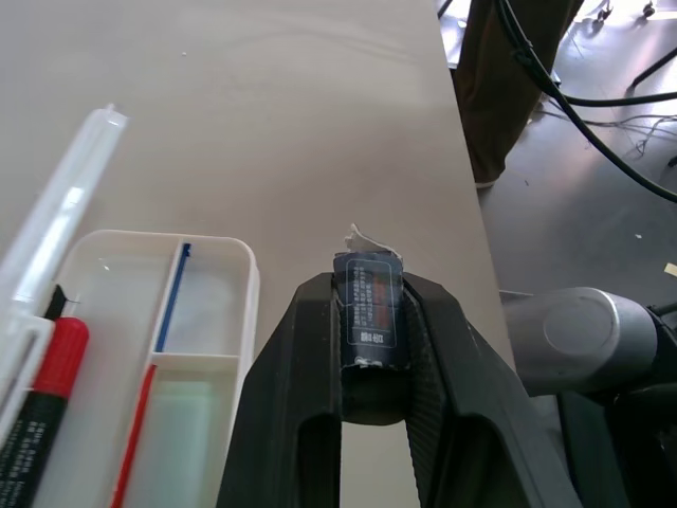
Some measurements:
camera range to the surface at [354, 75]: 0.347m
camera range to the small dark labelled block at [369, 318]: 0.080m
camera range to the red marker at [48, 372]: 0.170m
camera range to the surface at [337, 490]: 0.063m
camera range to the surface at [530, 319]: 0.368m
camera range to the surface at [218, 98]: 0.307m
